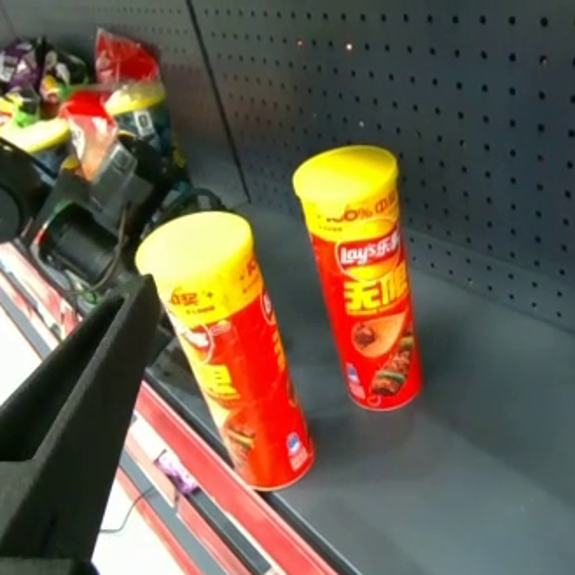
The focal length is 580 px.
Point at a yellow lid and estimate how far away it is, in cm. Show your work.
Location: (346, 173)
Edges: (296, 189), (395, 160)
Span in pixels = √((395 − 296)² + (189 − 160)²) = 103 px
Actual span ≈ 6.4 cm
Depth = focal length × actual span ÷ span in pixels = 580 × 6.4 ÷ 103 = 36.0 cm
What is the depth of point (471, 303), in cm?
56.4
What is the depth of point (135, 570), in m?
1.380
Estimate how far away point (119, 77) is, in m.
0.811
